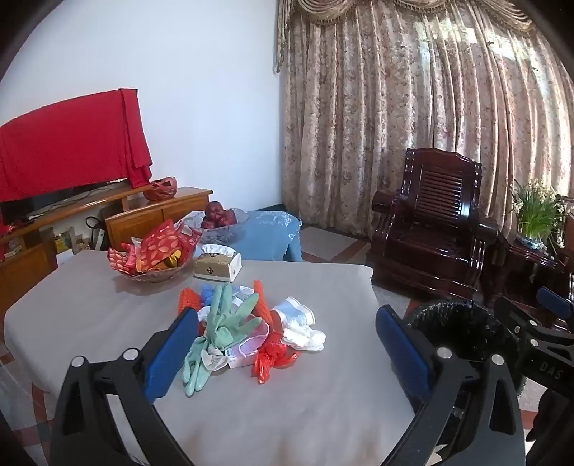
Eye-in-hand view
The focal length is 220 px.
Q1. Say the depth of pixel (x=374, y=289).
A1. approx. 137 centimetres

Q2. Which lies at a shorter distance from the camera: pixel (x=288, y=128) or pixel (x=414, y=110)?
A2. pixel (x=414, y=110)

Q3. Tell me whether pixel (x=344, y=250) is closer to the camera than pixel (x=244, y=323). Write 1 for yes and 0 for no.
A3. 0

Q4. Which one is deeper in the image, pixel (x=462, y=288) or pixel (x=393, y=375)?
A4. pixel (x=462, y=288)

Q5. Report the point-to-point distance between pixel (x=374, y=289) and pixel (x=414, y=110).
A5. approx. 163 centimetres

